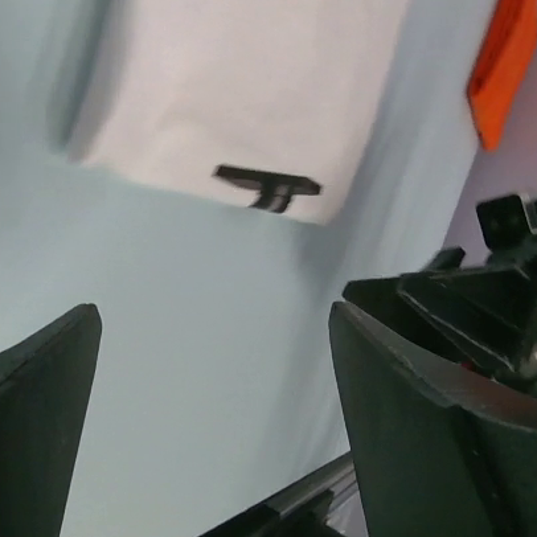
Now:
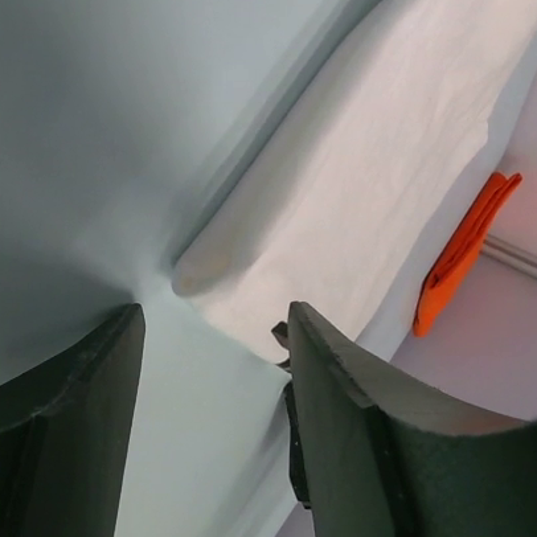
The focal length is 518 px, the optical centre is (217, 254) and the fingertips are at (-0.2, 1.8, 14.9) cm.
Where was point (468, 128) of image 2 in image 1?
out of view
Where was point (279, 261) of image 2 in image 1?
[178, 107]
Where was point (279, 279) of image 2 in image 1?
[191, 126]
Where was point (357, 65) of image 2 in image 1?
out of view
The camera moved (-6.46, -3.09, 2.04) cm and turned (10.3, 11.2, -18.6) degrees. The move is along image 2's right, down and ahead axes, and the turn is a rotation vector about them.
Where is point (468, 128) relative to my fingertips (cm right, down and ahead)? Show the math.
Match in image 1: out of view, so can't triangulate
Estimated depth ~ 31.9 cm
Right of the camera = (x - centre x) * depth / focal length = (468 - 217) * 31.9 / 518 = 15.5 cm
Down from the camera = (y - centre y) * depth / focal length = (128 - 254) * 31.9 / 518 = -7.8 cm
From the fingertips = (right, down, depth) - fingertips = (15.5, -7.8, 31.9) - (-0.2, 1.8, 14.9) = (15.7, -9.6, 17.0) cm
Is that point where the fingertips would close? no
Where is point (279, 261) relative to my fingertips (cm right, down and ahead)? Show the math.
Match in image 1: (178, 107)
Lens distortion: small
Corrected for the turn = (178, 107) rotated by (-10.3, -11.2, 18.6) degrees = (113, 179)
Disparity in x = 113 - 279 = -166 px
Pixels from centre = 113 - 217 = -104 px
Depth = (focal length * move right - pixels from centre * move ahead) / disparity = (518 * (-6.46) - (-104) * 2.04) / (-166) = (-3346.28 - (-212.16)) / (-166) = -3134.12 / (-166) = 18.9 cm
Right of the camera = (x - centre x) * depth / focal length = (279 - 217) * 18.9 / 518 = 2.3 cm
Down from the camera = (y - centre y) * depth / focal length = (261 - 254) * 18.9 / 518 = 0.3 cm
From the fingertips = (right, down, depth) - fingertips = (2.3, 0.3, 18.9) - (-0.2, 1.8, 14.9) = (2.5, -1.5, 4.0) cm
Is that point where the fingertips would close? no
